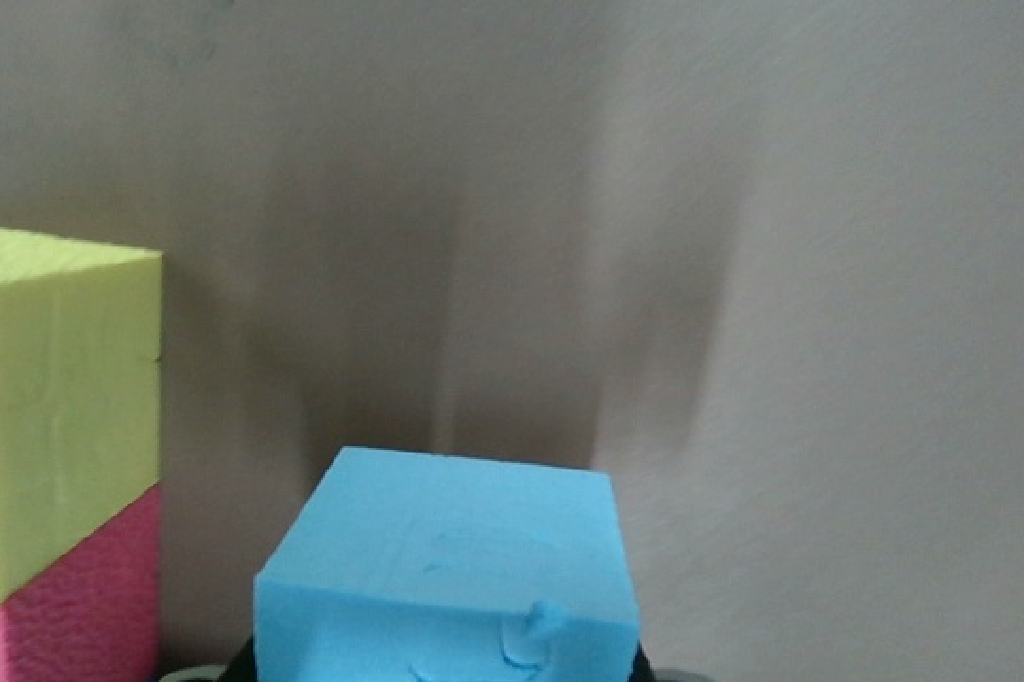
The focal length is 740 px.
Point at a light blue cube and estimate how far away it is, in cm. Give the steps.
Pixel: (446, 611)
Edges: (256, 635), (637, 635)
Span in the image = 637 - 256 = 381 px
Actual span ~ 6.1 cm
Depth = focal length * actual span / span in the image = 740 * 6.1 / 381 = 11.8 cm
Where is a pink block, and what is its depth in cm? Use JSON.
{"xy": [78, 633], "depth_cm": 16.5}
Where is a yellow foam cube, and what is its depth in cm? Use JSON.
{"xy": [23, 333], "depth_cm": 13.4}
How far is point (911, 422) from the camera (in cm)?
17.3
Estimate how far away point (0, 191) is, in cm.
17.5
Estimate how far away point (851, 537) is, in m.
0.182
